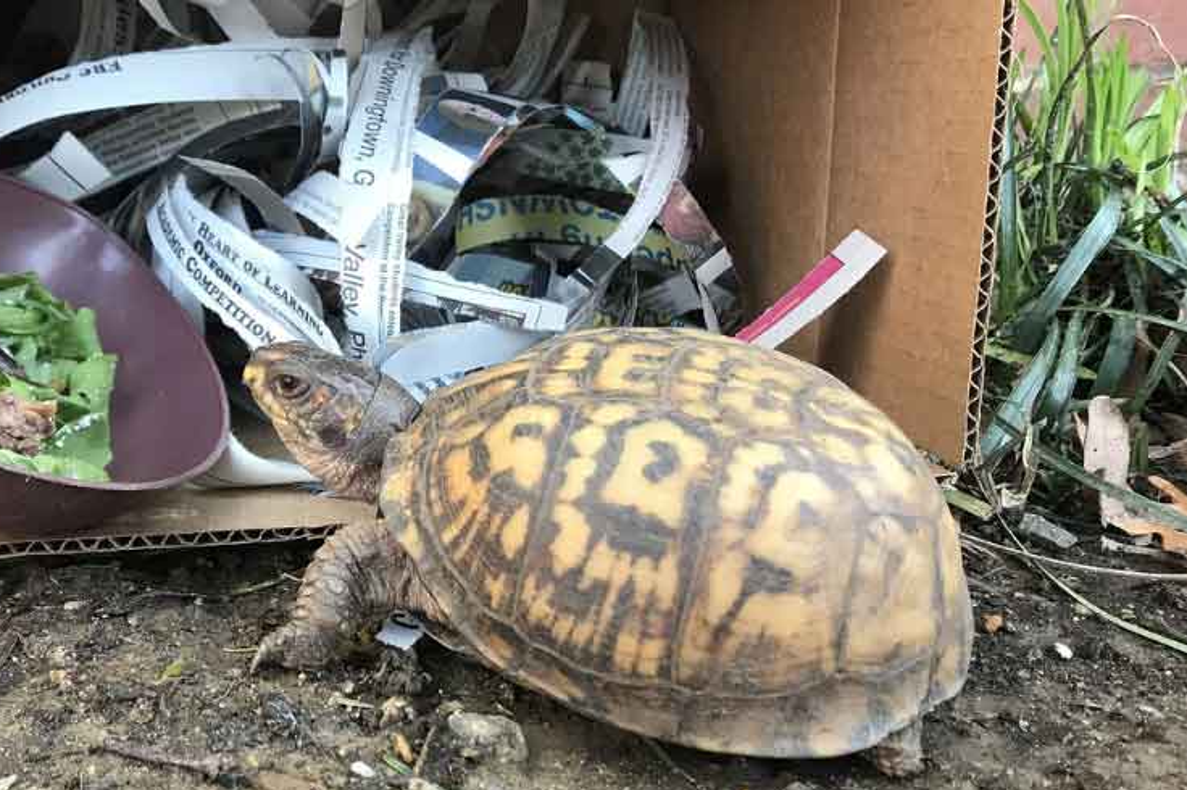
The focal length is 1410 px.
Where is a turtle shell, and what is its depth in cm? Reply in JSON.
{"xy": [686, 542], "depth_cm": 27.7}
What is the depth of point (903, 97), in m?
0.366
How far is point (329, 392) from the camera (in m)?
0.331
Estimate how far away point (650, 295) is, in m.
0.439
